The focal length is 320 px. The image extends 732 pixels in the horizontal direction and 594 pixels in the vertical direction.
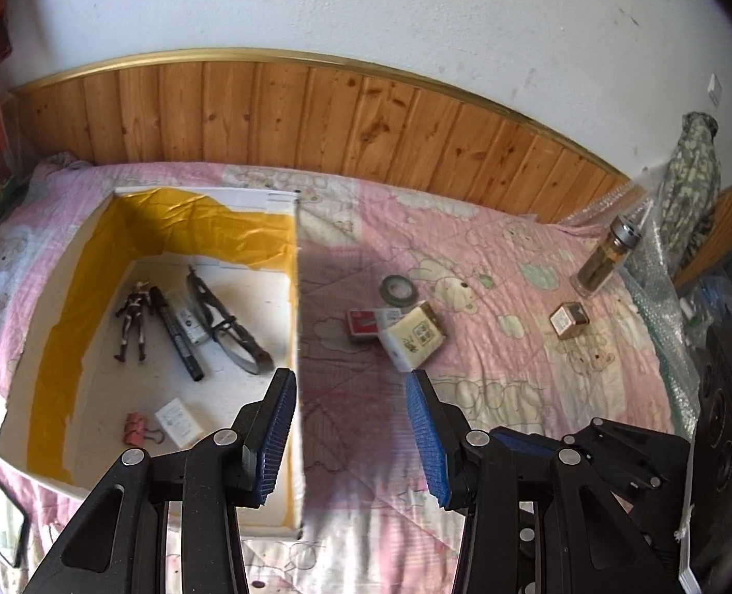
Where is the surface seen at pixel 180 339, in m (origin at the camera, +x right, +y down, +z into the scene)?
(-0.188, 0.044, 0.285)

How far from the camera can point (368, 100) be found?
47.0 cm

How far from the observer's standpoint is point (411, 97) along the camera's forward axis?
46.9cm

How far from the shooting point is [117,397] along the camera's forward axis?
0.769 ft

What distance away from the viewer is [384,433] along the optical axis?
0.295m

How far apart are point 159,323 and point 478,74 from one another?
0.617m

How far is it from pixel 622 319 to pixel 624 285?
6.44 inches

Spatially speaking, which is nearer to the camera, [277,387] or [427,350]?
[277,387]

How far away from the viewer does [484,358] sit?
15.24 inches

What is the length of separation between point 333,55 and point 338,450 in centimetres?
54.6

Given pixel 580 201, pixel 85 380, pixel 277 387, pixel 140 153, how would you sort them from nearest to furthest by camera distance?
1. pixel 277 387
2. pixel 85 380
3. pixel 140 153
4. pixel 580 201

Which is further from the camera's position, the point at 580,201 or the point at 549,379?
the point at 580,201

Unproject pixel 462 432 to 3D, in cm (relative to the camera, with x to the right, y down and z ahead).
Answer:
(2.8, 3.8, 8.3)

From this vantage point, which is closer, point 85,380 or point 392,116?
point 85,380

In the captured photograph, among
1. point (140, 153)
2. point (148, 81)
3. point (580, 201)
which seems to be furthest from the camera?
point (580, 201)

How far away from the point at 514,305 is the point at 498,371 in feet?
0.452

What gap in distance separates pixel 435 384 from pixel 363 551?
7.70 inches

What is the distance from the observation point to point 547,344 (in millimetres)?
434

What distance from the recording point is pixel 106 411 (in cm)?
22.2

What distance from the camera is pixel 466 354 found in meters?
0.385

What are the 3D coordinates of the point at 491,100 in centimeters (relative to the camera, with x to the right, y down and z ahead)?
(23.6, -36.0, 47.7)

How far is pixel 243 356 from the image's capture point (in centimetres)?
30.2

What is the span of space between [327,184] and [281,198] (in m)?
0.255
